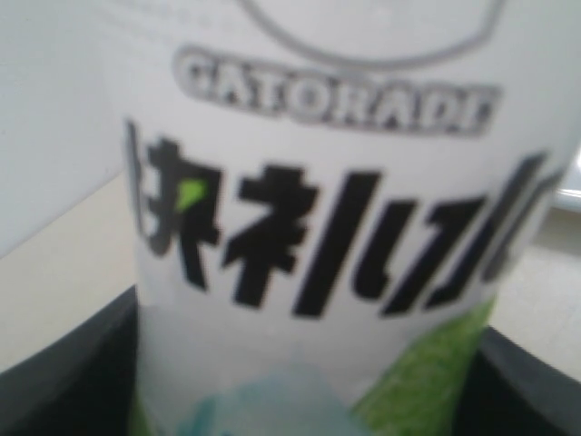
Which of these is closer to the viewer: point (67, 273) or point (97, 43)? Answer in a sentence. The closer one is point (67, 273).
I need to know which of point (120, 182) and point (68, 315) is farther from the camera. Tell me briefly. Farther: point (120, 182)
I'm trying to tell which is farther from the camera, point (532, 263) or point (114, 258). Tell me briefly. Point (114, 258), I'd say.
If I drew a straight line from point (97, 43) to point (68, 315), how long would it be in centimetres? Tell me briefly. Close to 18.5 centimetres.
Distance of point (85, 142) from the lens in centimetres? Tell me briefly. Estimated at 30.9 centimetres.
